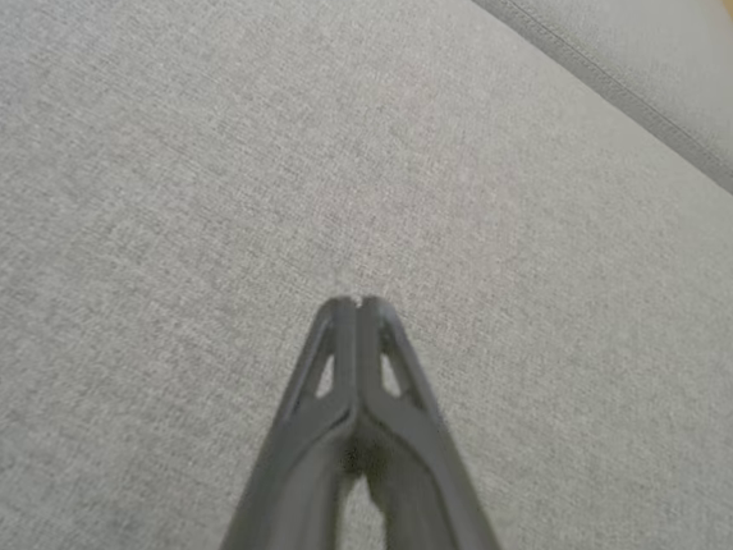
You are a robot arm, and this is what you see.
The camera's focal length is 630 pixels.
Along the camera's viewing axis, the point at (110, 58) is 7.4 inches out.
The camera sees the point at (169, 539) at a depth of 5.2 inches.
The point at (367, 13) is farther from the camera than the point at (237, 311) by 4.8 inches.
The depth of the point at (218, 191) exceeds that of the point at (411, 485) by 4.4 inches.
